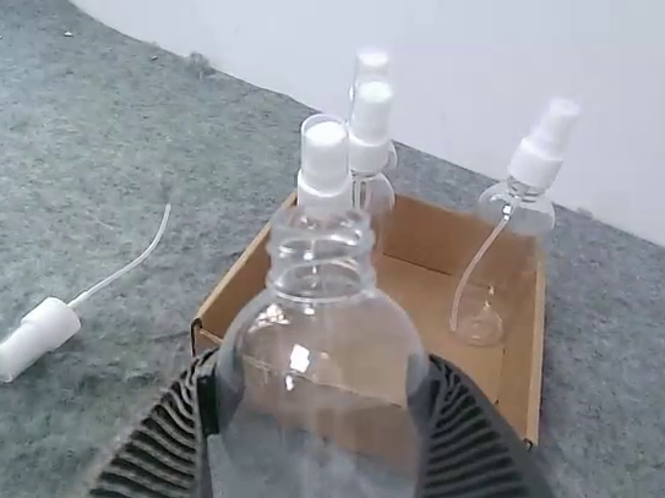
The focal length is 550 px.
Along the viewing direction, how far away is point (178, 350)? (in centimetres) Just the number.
30.0
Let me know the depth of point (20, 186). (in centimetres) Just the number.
39.2
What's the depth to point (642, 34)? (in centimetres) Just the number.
37.8
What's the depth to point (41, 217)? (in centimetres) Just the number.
37.0
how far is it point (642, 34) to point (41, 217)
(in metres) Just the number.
0.425
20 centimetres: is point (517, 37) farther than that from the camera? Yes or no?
yes
